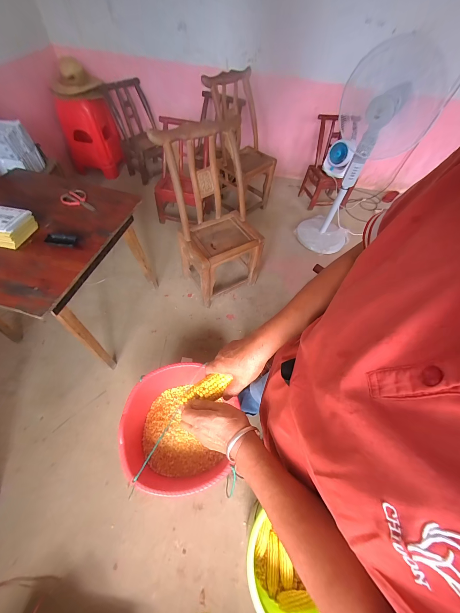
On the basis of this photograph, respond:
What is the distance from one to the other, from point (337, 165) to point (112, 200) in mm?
1886

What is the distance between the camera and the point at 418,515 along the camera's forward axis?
0.129 m

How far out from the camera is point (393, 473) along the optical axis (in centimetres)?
14.5

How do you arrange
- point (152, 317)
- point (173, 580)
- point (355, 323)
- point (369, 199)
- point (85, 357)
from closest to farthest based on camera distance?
point (355, 323) → point (173, 580) → point (85, 357) → point (152, 317) → point (369, 199)

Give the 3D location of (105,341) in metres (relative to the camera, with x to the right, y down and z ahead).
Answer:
(-0.713, 0.198, 1.309)

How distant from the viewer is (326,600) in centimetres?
21.2

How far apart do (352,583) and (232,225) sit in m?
1.403

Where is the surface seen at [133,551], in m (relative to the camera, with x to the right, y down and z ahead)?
(-0.389, 0.986, 0.920)

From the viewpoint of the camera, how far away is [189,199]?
5.566ft

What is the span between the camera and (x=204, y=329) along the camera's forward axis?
1.431 m

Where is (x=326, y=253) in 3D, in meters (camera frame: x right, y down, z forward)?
(0.794, -0.436, 1.892)

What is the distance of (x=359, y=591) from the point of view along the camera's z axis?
20.1 cm

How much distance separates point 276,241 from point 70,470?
1.887 meters

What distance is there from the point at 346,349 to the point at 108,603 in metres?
1.346

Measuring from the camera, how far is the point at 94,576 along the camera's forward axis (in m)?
0.878

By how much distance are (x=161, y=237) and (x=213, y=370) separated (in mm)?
1509

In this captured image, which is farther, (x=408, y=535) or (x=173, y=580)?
(x=173, y=580)

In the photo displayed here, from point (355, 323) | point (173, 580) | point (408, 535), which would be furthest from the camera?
point (173, 580)

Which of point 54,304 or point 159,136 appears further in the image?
point 159,136

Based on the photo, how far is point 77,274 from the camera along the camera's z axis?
0.819 m

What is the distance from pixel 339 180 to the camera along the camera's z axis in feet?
6.620

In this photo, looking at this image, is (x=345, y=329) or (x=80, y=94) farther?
(x=80, y=94)

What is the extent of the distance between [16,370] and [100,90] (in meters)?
1.904
